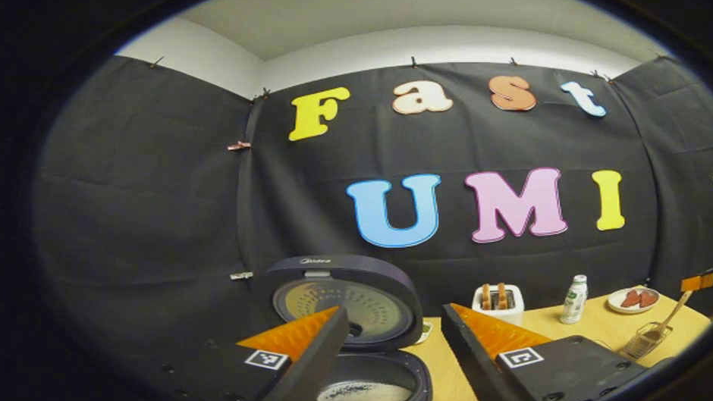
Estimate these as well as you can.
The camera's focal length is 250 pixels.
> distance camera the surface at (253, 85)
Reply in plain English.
The distance from the camera to the surface at (253, 85) is 49.9 inches.
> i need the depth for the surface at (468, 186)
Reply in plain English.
The surface at (468, 186) is at a depth of 30.0 inches.
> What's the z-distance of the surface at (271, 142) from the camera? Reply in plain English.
Looking through the camera, the surface at (271, 142) is about 41.8 inches away.
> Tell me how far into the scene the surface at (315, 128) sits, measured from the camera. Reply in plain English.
Relative to the camera, the surface at (315, 128) sits at a depth of 39.4 inches.
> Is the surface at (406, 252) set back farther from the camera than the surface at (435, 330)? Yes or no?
Yes.
